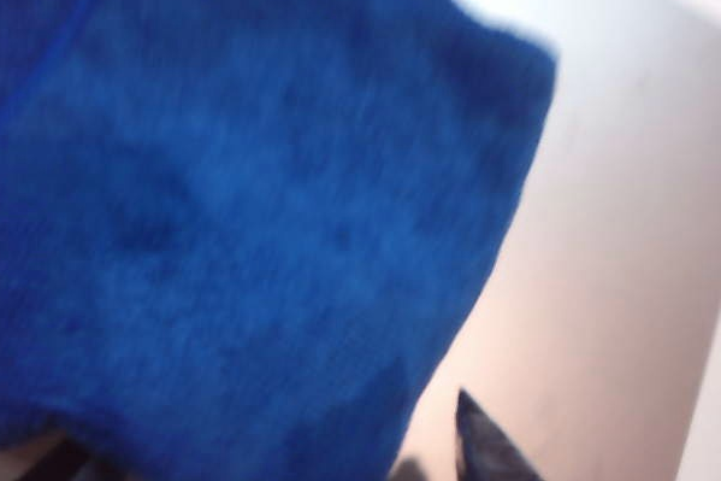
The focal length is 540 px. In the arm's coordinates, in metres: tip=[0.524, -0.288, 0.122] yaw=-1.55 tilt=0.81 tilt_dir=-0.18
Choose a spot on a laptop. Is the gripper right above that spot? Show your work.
Laptop: pixel (625, 265)
Going straight down, the gripper lands at: (278, 401)
Gap right in the picture ≈ 0.110 m
Gap up in the picture ≈ 0.039 m
Picture right, in the arm's axes = (cos(yaw), sin(yaw)) = (cos(-1.55), sin(-1.55)) = (0.021, -1.000)
Picture up, in the arm's axes = (-sin(yaw), cos(yaw)) = (1.000, 0.021)
Move = gap right · picture right + gap up · picture up = 0.110 · (0.021, -1.000) + 0.039 · (1.000, 0.021) = (0.041, -0.109) m
Target = tip + move = (0.524, -0.288) + (0.041, -0.109) = (0.565, -0.397) m
Length of the move = √(0.041² + (-0.109)²) = 0.116 m
Lined up (within 0.02 m)? 0.116 ≥ 0.02, so no
